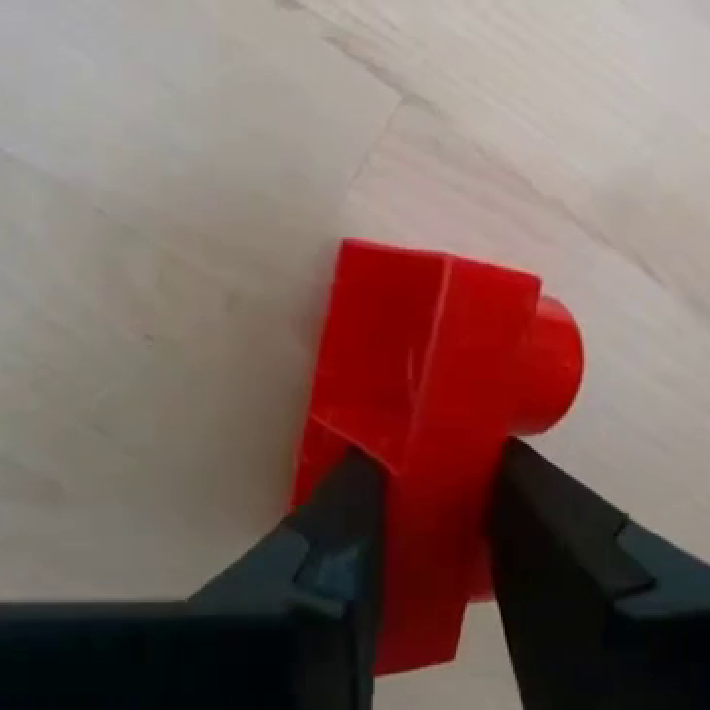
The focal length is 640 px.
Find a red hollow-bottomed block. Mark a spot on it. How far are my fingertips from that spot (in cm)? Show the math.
Where the fingertips would meet: pixel (423, 465), depth ~ 10.9 cm
Red hollow-bottomed block: pixel (450, 352), depth ~ 8.8 cm
Ahead = object depth - fingertip depth = 8.8 - 10.9 = -2.1 cm
Right of the fingertips ~ 0.2 cm
Down from the fingertips ~ -1.9 cm
Distance = sqrt(ahead**2 + right**2 + down**2) = sqrt((-2.1)**2 + 0.2**2 + (-1.9)**2) = 2.8 cm
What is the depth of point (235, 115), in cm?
11.1
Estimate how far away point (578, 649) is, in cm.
6.9
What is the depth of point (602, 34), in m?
0.118
